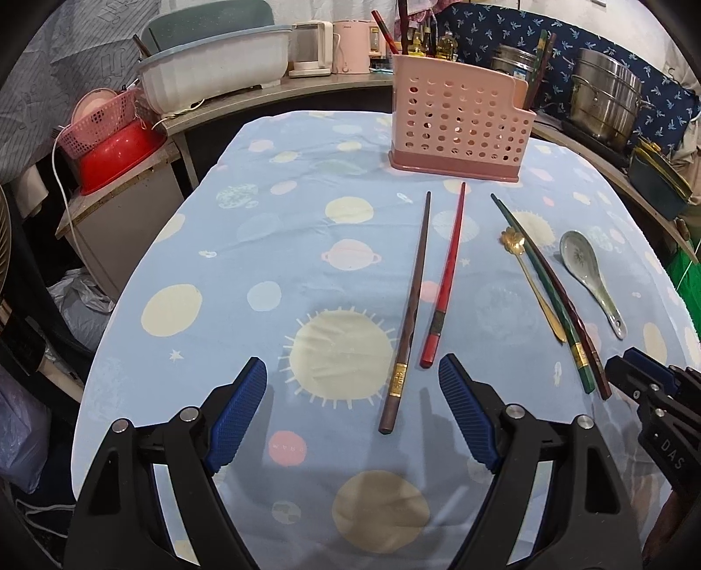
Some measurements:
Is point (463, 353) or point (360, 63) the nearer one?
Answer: point (463, 353)
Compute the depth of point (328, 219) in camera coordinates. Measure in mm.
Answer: 243
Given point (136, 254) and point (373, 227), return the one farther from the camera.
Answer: point (136, 254)
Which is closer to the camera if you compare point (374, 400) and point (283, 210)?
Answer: point (374, 400)
